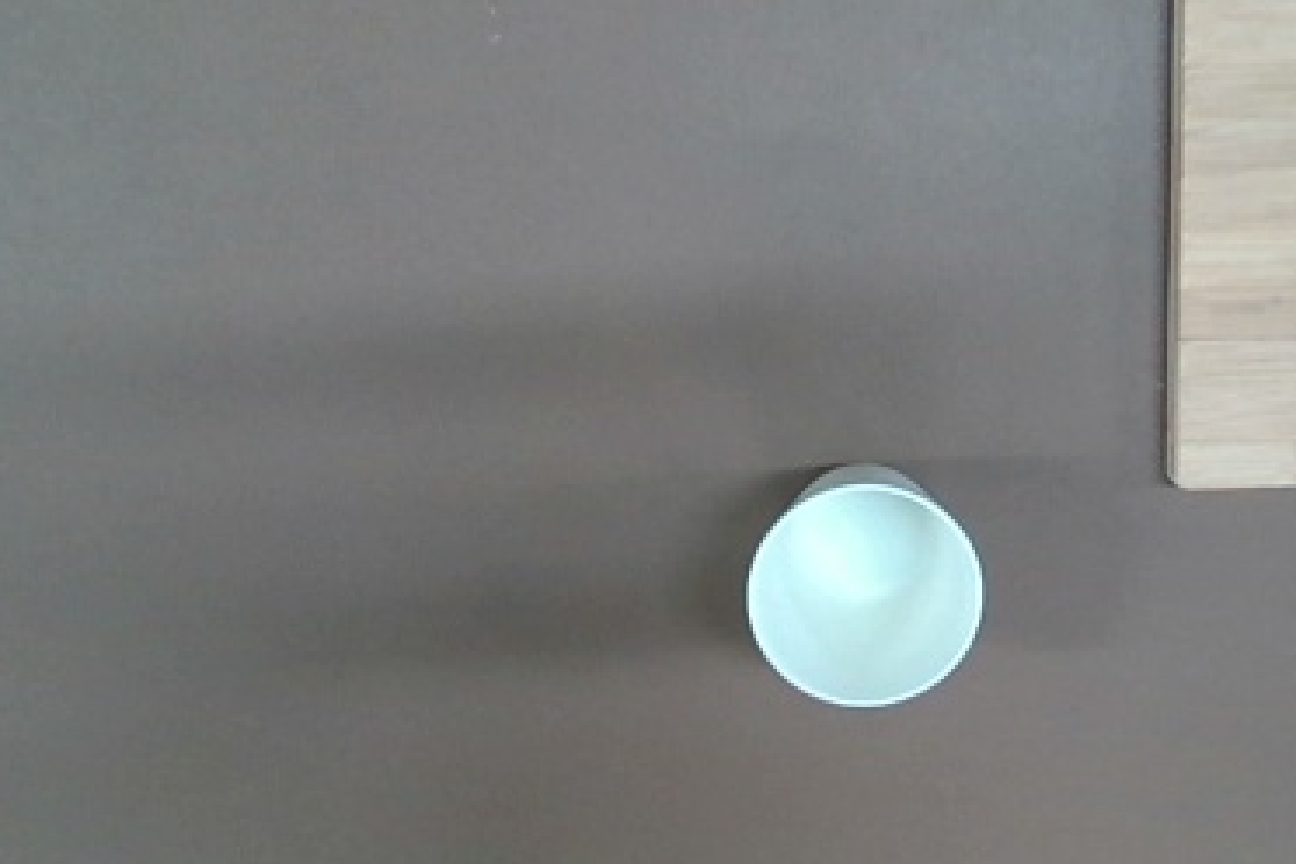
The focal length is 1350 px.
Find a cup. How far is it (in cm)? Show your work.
Location: (865, 590)
Edges: (783, 674), (945, 512)
Apparent size = sqrt((945 - 783)^2 + (674 - 512)^2) = 229 px
Real size ≈ 8.0 cm
Depth = focal length * real size / apparent size = 1350 * 8.0 / 229 = 47.2 cm
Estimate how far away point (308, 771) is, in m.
0.55
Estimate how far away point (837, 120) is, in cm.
47.9
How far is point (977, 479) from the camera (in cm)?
51.1
